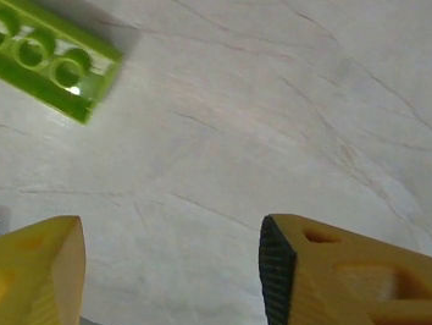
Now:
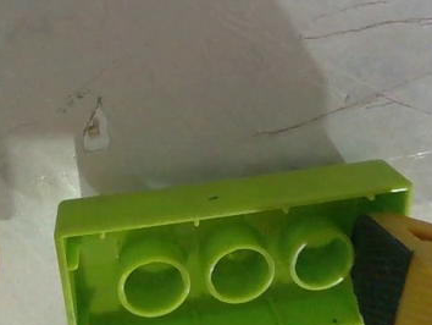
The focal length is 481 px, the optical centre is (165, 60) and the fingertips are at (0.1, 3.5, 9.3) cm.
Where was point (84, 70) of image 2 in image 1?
out of view
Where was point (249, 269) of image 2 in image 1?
[34, 56]
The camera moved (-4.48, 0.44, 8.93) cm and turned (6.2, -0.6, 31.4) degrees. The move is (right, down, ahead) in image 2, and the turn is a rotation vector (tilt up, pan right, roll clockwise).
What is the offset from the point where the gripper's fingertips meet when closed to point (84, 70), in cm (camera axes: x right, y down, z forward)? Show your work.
In image 1: out of view, so can't triangulate
Depth ≈ 9.3 cm
Right of the camera = (x − centre x) × depth ÷ focal length = (84 − 165) × 9.3 ÷ 481 = -1.6 cm
Down from the camera = (y − centre y) × depth ÷ focal length = (70 − 60) × 9.3 ÷ 481 = 0.2 cm
Offset = (right, down, depth) − fingertips = (-1.6, 0.2, 9.3) − (0.1, 3.5, 9.3) = (-1.7, -3.3, 0.0) cm
Between the fingers? no
